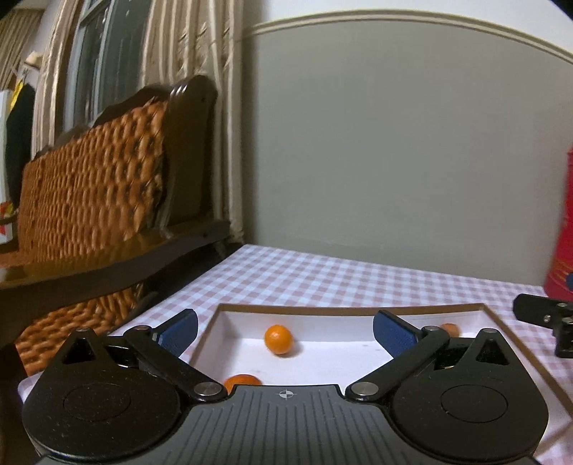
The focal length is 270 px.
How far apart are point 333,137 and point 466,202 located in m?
0.306

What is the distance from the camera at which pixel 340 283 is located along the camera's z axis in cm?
43.7

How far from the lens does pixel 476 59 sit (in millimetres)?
339

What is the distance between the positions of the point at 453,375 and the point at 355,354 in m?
0.223

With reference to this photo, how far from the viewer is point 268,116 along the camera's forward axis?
0.561m

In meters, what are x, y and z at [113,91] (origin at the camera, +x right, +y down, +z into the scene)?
(-0.853, -0.766, 0.943)

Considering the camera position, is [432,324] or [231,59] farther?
[231,59]

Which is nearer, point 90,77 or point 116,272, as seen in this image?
point 116,272

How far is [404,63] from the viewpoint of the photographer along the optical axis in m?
0.411

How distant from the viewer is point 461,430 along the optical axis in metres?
0.039

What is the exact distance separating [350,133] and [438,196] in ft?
0.723

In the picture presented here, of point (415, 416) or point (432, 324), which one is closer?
point (415, 416)

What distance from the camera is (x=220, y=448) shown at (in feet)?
0.134

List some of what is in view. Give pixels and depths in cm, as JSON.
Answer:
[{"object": "small round orange fruit", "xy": [278, 339], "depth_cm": 25.5}]

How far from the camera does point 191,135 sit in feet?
1.646

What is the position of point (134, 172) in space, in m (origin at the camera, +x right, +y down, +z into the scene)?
(-0.325, -0.158, 0.491)

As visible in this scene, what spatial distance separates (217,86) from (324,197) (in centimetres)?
35.7

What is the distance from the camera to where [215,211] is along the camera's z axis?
609 mm
